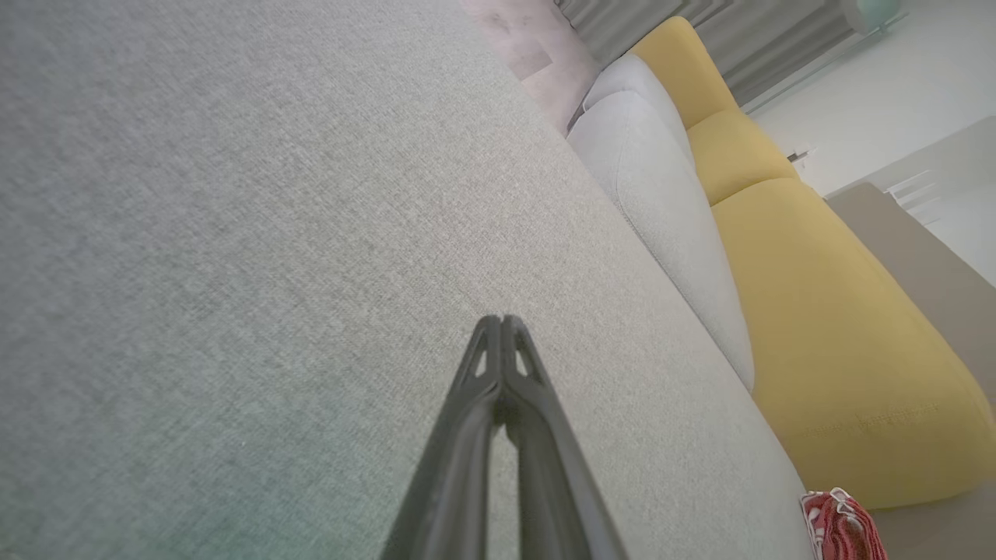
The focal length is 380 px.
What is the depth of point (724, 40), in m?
2.908
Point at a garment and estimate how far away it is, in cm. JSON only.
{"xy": [840, 529], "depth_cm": 42.9}
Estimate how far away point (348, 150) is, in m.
0.170
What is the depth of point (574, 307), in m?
0.246
